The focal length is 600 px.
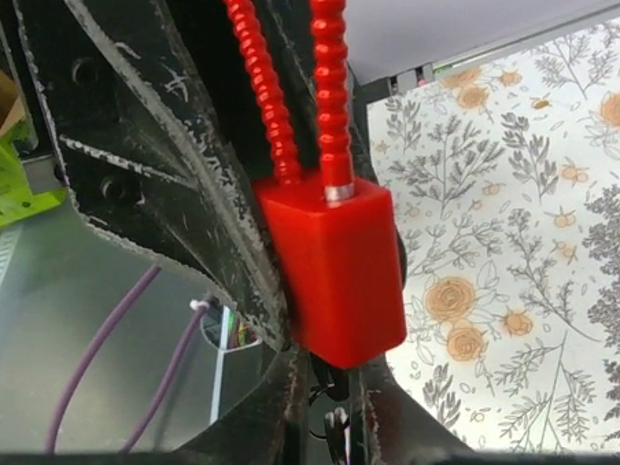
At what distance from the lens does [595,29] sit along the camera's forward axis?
1.810ft

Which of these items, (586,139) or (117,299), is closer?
(586,139)

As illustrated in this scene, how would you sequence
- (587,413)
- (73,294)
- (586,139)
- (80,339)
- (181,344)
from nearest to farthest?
1. (587,413)
2. (586,139)
3. (181,344)
4. (80,339)
5. (73,294)

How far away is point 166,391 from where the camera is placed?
517mm

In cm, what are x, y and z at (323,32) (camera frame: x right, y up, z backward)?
(0.2, 3.0, -9.2)

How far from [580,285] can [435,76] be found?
0.317 meters

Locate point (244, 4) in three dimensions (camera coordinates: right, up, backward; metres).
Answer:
(-0.012, 0.043, -0.117)

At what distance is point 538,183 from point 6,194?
24.62 inches

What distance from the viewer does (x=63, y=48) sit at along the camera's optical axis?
5.44 inches

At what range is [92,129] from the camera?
147mm

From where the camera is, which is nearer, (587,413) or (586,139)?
(587,413)

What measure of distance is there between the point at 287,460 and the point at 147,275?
57.3 centimetres

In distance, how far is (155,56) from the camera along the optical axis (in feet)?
0.385

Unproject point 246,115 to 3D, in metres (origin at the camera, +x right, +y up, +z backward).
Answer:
(-0.014, 0.025, -0.133)

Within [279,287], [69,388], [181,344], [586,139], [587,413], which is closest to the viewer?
[279,287]

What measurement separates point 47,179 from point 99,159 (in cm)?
2.0

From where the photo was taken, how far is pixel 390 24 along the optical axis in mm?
669

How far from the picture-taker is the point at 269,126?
0.117m

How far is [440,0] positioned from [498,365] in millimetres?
416

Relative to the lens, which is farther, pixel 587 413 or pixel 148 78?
pixel 587 413

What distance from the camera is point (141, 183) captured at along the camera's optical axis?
155 millimetres

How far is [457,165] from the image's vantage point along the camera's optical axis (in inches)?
20.75

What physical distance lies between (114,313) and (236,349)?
0.548 feet
